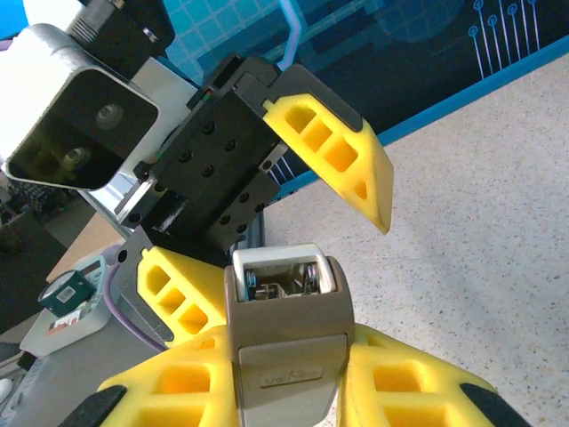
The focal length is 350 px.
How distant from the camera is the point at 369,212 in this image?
12.3cm

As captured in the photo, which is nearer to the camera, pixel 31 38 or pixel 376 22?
pixel 31 38

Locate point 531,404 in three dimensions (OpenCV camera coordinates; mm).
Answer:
(181, 138, 254)

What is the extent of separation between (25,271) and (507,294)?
3.410m

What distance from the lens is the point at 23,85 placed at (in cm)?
9.9

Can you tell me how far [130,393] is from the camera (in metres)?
0.060

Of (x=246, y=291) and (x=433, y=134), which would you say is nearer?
(x=246, y=291)

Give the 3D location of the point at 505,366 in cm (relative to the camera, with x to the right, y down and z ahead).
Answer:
(17.9, 12.1, 28.1)

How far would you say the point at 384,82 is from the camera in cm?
68.2

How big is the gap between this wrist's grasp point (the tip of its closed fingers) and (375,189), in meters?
0.062

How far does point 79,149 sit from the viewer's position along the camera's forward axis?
118 mm

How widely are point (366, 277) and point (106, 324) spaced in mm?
507

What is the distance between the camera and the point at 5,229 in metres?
2.887

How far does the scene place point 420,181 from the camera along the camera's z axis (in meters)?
0.523

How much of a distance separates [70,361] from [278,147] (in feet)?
2.101

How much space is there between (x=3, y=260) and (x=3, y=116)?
3389 millimetres

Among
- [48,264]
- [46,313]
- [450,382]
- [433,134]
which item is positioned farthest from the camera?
[48,264]

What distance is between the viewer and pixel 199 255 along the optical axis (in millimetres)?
173

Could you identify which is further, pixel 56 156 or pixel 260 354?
pixel 56 156

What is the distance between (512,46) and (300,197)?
0.505 meters

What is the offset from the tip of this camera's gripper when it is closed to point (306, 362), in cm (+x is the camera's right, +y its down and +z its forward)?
(0.3, -0.4, -2.0)

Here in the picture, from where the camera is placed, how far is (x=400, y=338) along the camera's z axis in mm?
345

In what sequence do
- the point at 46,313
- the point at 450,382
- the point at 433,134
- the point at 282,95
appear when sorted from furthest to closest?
1. the point at 46,313
2. the point at 433,134
3. the point at 282,95
4. the point at 450,382

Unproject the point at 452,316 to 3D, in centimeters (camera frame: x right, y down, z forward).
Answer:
(16.2, 9.6, 33.6)

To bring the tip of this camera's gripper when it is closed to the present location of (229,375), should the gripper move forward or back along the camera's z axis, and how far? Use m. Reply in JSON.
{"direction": "back", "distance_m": 0.026}

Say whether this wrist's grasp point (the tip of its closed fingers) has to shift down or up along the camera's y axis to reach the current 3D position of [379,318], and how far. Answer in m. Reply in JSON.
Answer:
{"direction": "down", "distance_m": 0.075}

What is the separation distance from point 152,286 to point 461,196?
42.8cm
